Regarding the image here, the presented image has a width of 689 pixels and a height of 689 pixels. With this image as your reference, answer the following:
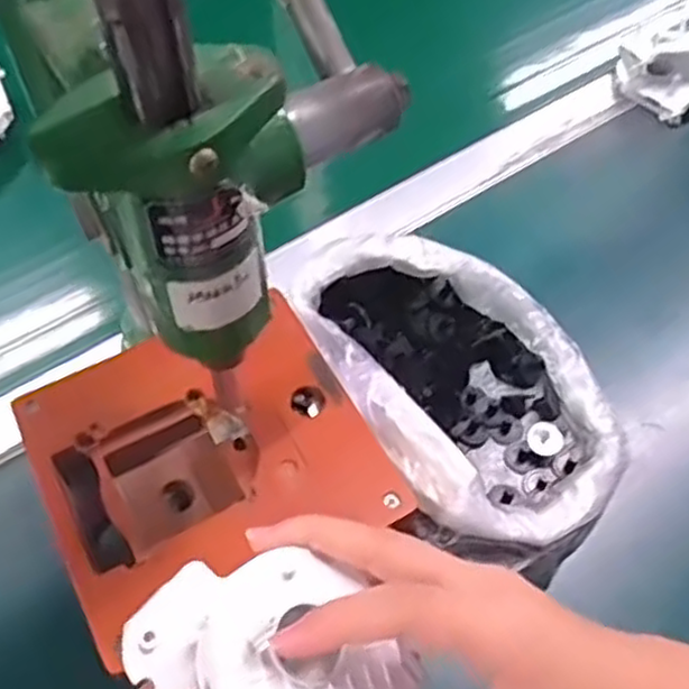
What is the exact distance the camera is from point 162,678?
0.25 metres

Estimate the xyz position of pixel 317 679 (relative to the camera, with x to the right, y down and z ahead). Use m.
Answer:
(-0.009, 0.106, 0.247)

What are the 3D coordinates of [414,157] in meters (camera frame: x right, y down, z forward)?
(0.107, -0.283, 1.186)

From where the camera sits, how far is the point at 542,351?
0.47 metres

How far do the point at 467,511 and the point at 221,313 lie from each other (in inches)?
6.96

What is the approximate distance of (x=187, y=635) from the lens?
10.05 inches

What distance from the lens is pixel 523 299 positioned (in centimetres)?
47.4

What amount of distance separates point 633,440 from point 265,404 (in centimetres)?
22.6

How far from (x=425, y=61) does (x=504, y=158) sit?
589 mm

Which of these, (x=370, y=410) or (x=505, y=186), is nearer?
(x=370, y=410)

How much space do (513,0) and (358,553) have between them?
96.0 centimetres

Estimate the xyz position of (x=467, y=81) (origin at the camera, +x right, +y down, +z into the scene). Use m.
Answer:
(0.176, -0.376, 1.119)

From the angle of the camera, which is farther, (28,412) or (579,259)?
(579,259)

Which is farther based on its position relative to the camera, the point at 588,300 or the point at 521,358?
the point at 588,300

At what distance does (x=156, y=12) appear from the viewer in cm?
19.5

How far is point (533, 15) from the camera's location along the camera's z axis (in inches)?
40.86

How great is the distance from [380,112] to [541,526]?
22.3 centimetres

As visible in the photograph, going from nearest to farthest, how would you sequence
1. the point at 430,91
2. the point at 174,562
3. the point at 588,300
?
the point at 174,562 < the point at 588,300 < the point at 430,91

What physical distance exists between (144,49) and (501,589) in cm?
19.9

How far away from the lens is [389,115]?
29.2 cm

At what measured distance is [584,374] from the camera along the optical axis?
1.509ft

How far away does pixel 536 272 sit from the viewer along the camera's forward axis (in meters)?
0.54

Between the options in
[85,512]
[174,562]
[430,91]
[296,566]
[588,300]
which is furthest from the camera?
[430,91]
